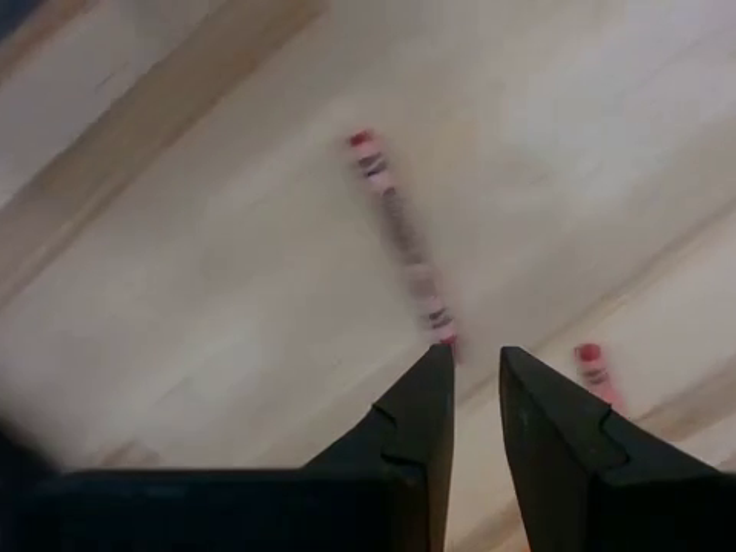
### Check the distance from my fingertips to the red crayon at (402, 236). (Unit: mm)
Approximately 83 mm

